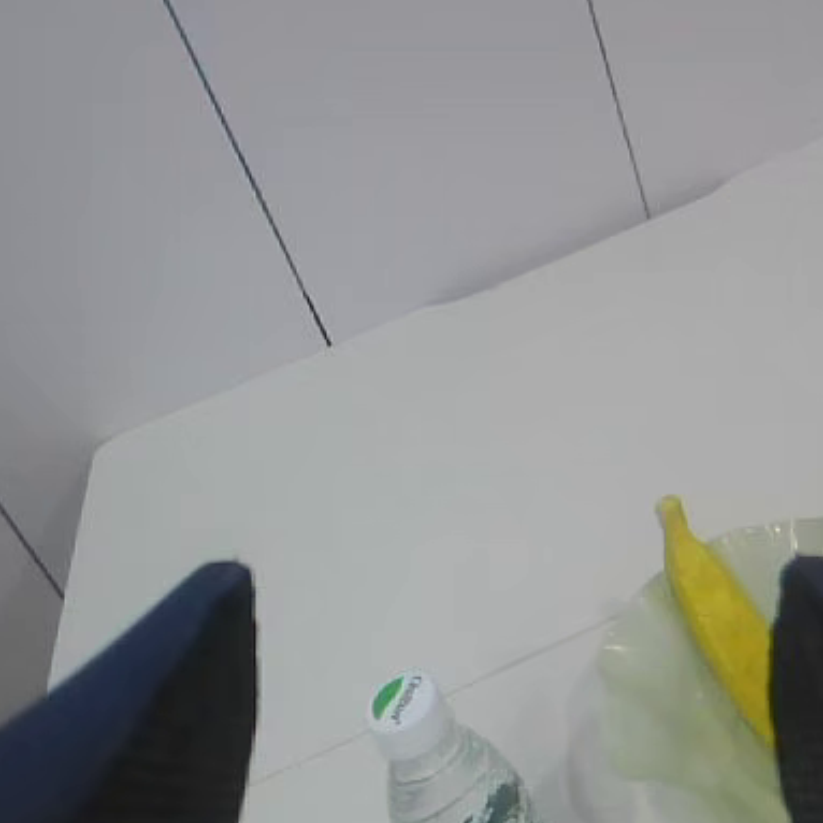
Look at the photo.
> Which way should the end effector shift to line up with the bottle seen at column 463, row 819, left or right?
left
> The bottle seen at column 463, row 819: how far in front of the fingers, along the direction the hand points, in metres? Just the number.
0.234
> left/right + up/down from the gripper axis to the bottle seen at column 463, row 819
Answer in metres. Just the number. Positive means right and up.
[-0.016, -0.256]
